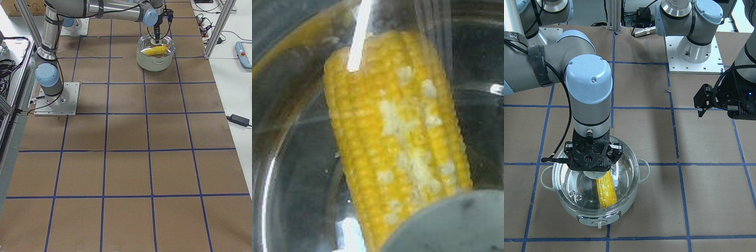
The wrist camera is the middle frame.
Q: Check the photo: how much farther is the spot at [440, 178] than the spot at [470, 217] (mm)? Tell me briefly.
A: About 73 mm.
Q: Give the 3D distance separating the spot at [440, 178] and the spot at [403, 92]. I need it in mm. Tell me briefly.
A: That's roughly 36 mm.
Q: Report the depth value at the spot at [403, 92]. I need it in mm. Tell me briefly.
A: Estimated at 225 mm.
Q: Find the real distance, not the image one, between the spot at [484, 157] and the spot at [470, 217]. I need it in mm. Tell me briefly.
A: About 128 mm.
